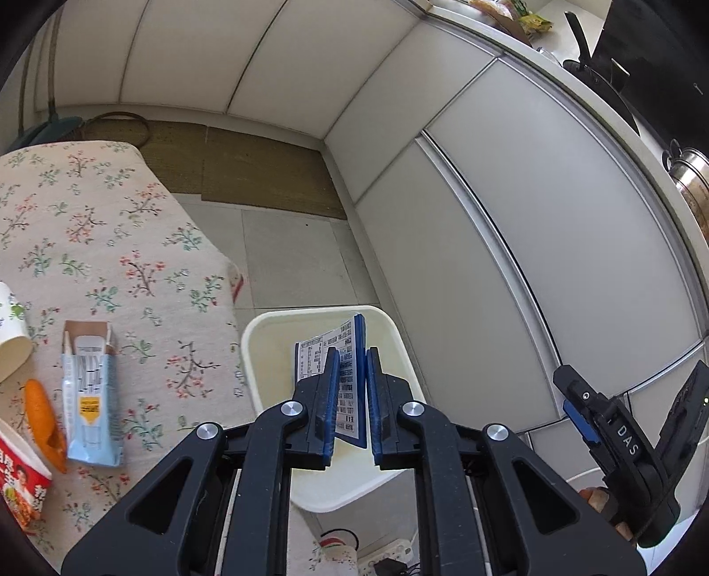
viewer distance to pixel (x=230, y=303): 27.8 centimetres
camera-to-pixel (x=417, y=358) distance: 64.0 centimetres
pixel (x=392, y=298) distance from viewpoint: 70.7 centimetres
pixel (x=344, y=256) distance to camera: 82.1 centimetres
